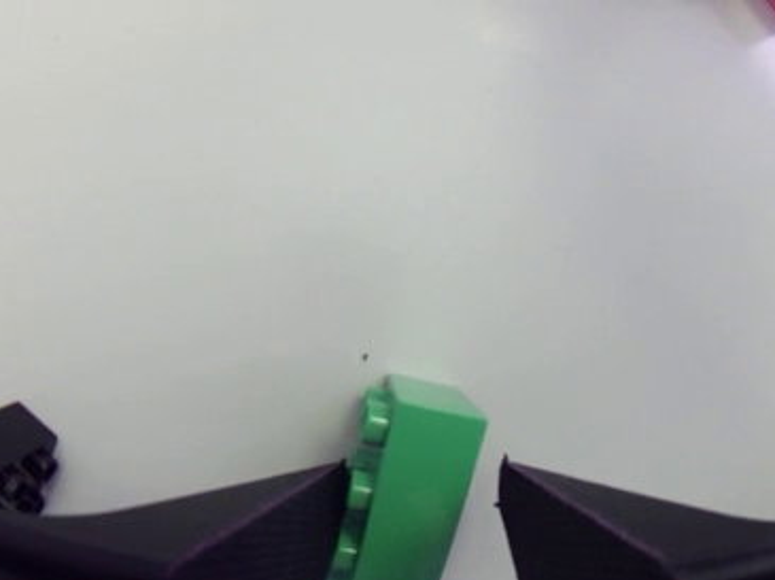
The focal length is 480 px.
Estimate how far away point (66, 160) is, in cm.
10.4
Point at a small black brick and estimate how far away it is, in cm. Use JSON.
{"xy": [13, 455], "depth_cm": 9.0}
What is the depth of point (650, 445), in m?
0.135
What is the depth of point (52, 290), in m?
0.107
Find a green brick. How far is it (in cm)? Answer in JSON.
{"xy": [402, 534], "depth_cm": 8.2}
